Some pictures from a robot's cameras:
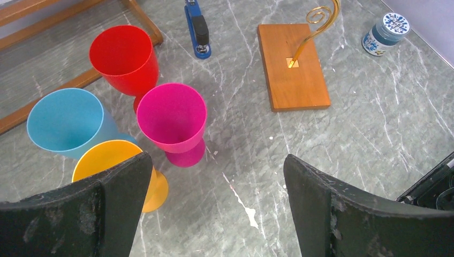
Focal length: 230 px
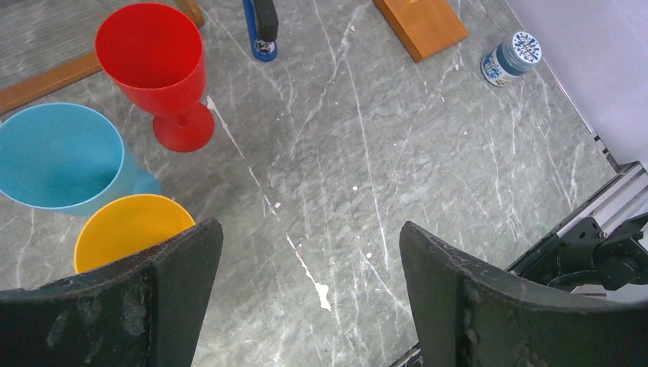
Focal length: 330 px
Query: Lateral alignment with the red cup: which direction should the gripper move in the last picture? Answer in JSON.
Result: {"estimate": "left"}
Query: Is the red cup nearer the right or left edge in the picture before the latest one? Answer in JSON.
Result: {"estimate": "left"}
